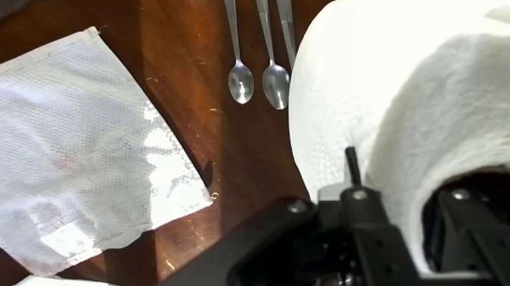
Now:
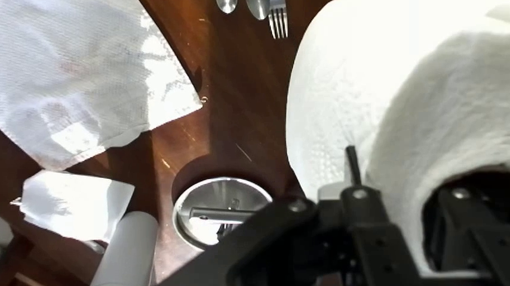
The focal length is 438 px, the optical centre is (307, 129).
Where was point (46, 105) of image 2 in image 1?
[36, 205]
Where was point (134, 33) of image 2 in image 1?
[136, 126]
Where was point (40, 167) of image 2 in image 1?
[27, 272]
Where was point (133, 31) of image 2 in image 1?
[135, 124]
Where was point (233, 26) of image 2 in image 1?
[248, 116]
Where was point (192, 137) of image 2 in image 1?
[201, 235]
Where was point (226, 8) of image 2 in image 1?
[241, 98]
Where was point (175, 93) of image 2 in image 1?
[182, 189]
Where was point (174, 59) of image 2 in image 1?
[182, 153]
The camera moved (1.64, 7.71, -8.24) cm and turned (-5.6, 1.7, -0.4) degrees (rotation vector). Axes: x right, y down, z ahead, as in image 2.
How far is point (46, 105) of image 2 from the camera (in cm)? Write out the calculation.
In image 1: (36, 205)
Lens distortion: small
Corrected for the turn = (36, 205) rotated by (5.6, -1.7, 0.4) degrees = (21, 161)
Shift in y = 161 - 105 = 56 px
Pixels from centre = 161 - 129 = 32 px
Depth = (focal length · move down - pixels from centre · move ahead) / shift = (438 · 7.71 - 32 · (-8.24)) / 56 = (3376.98 - (-263.68)) / 56 = 3640.66 / 56 = 65.0 cm
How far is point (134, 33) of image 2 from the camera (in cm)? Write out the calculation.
In image 1: (136, 126)
Lens distortion: small
Corrected for the turn = (136, 126) rotated by (5.6, -1.7, 0.4) degrees = (120, 81)
Shift in y = 81 - 33 = 48 px
Pixels from centre = 81 - 129 = -48 px
Depth = (focal length · move down - pixels from centre · move ahead) / shift = (438 · 7.71 - (-48) · (-8.24)) / 48 = (3376.98 - 395.52) / 48 = 2981.46 / 48 = 62.1 cm
